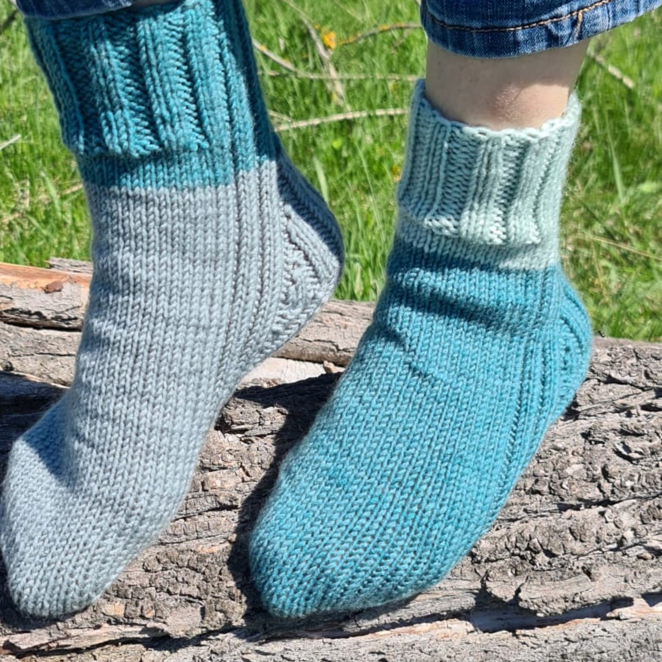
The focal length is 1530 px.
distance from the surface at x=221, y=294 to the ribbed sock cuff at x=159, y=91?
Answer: I'd say 11 cm.
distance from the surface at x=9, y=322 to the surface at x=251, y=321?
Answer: I'd say 27 cm.
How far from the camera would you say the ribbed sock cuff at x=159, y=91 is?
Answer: 66 cm or so.
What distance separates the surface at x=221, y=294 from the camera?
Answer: 72 cm or so.
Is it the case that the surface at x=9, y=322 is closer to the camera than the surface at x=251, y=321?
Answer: No.
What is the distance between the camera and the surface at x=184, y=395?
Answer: About 71 cm from the camera.
